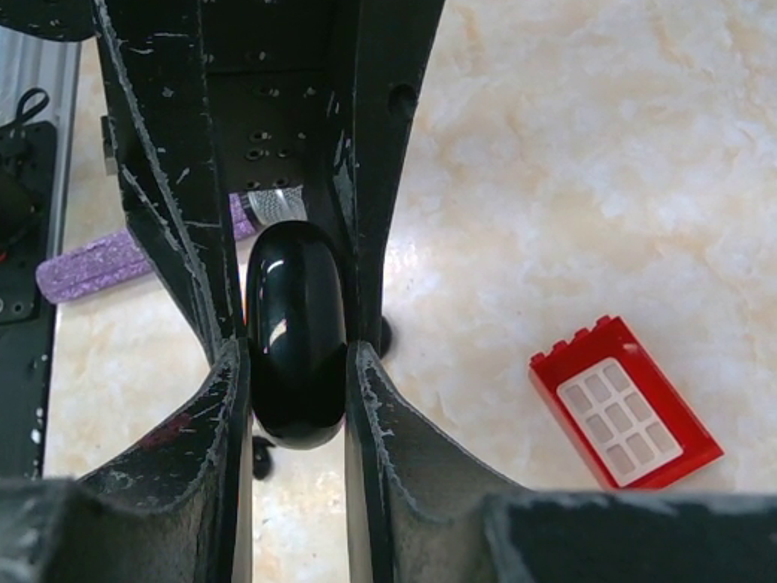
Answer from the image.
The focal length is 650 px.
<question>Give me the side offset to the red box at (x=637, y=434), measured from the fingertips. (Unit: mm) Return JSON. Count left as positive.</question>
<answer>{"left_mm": -201}</answer>
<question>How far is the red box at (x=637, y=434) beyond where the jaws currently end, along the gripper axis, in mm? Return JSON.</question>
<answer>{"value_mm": 100}</answer>
